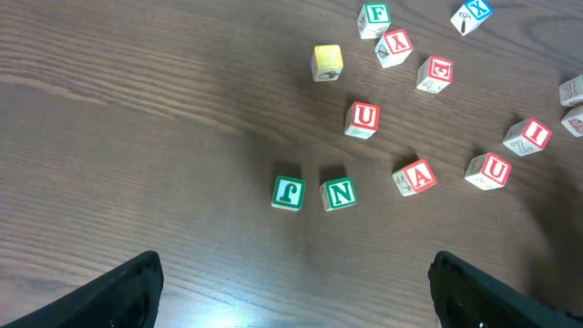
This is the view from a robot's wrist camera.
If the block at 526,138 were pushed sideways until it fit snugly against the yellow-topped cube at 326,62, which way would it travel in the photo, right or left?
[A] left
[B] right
A
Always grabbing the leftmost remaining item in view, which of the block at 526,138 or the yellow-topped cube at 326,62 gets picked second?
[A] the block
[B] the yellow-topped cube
A
